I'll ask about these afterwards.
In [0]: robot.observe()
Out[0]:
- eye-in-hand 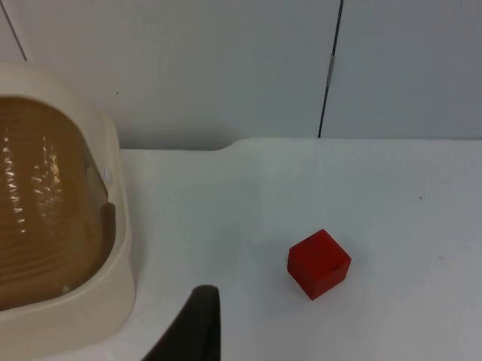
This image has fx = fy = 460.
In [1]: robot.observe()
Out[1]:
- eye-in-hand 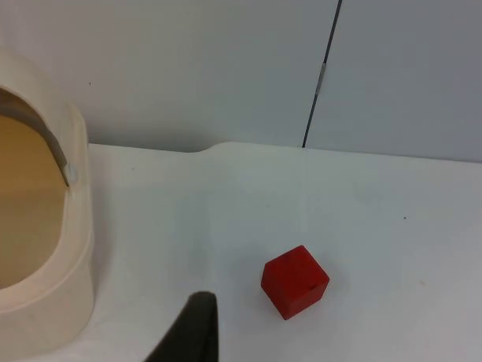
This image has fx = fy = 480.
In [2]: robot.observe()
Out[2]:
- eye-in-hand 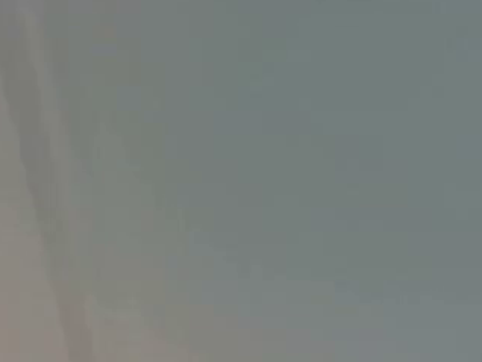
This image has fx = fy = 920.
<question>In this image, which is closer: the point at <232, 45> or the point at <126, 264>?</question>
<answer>point at <232, 45></answer>
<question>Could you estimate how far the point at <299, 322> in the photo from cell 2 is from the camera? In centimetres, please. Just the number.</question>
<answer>57</answer>
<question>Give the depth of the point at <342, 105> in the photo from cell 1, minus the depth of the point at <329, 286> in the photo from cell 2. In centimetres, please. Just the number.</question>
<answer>9</answer>
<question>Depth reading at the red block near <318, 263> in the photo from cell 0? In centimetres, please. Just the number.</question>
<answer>51</answer>
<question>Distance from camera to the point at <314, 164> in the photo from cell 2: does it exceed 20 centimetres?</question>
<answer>Yes.</answer>
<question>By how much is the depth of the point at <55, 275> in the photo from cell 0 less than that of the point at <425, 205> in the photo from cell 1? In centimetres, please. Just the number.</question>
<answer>25</answer>
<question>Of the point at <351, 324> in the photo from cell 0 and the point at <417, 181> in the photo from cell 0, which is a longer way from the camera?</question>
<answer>point at <417, 181> in the photo from cell 0</answer>
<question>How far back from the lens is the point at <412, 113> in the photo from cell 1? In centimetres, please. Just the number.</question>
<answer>64</answer>
